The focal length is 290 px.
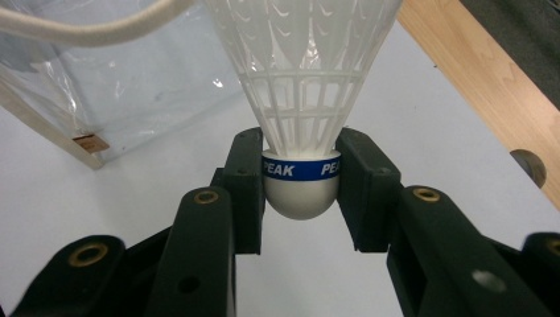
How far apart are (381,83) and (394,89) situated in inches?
0.61

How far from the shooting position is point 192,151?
0.30 meters

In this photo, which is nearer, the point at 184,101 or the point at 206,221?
the point at 206,221

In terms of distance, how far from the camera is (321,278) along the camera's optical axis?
27.5cm

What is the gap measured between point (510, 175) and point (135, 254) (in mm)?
360

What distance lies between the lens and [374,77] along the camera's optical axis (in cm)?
31.6

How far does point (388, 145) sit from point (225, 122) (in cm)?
17.4

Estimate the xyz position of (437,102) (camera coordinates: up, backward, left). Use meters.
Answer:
(0.061, -0.312, -0.173)

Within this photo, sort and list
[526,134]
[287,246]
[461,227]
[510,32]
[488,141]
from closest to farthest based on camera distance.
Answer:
[461,227]
[287,246]
[488,141]
[526,134]
[510,32]

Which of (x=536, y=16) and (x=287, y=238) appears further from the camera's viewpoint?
(x=536, y=16)

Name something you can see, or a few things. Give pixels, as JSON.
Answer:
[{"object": "white plastic shuttlecock", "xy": [301, 99]}]

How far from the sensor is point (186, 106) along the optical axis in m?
0.30

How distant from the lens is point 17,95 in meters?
0.18

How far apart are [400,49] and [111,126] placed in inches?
12.83

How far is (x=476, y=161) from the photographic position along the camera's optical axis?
300 millimetres

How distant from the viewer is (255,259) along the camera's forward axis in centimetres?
27.7

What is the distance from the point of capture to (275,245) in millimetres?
280

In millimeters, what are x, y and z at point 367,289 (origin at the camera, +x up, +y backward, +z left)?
(-126, -274, -85)
